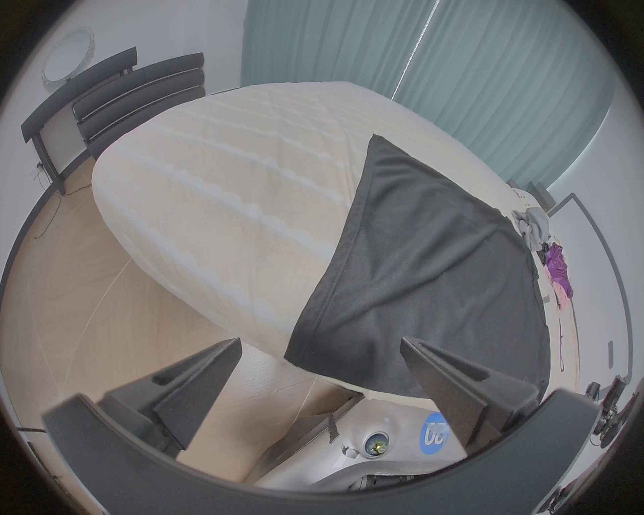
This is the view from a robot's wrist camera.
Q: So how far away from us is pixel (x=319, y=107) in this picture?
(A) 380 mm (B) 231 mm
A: A
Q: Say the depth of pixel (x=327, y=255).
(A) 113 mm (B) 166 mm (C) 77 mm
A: B
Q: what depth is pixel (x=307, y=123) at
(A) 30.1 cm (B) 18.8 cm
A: A
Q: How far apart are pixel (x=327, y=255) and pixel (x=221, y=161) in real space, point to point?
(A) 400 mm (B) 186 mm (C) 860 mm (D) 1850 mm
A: B
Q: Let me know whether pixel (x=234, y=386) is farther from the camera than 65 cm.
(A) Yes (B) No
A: B
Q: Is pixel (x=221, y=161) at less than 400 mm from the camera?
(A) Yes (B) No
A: A
